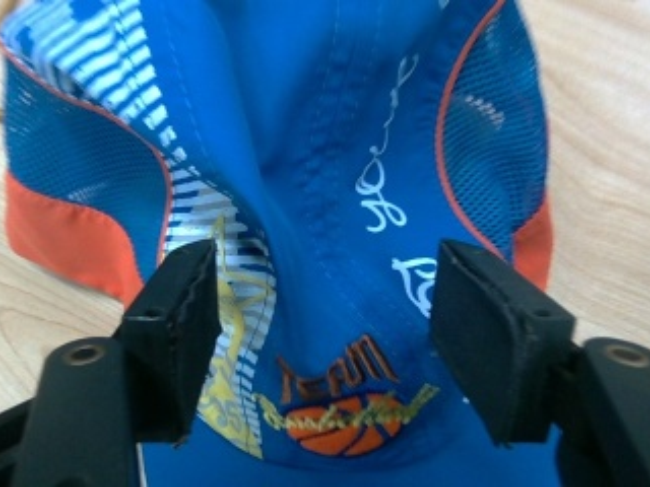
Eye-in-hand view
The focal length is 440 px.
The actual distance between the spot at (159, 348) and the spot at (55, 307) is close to 5.4 inches.
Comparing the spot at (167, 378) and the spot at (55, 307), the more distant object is the spot at (55, 307).
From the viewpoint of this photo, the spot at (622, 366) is 2.6 inches away.
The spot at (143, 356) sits 2.6 inches from the camera.
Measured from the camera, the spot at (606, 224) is 7.6 inches away.
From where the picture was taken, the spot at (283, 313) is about 4.0 inches away.
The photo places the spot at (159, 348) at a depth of 2.6 inches.
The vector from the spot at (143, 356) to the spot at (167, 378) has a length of 0.2 inches.
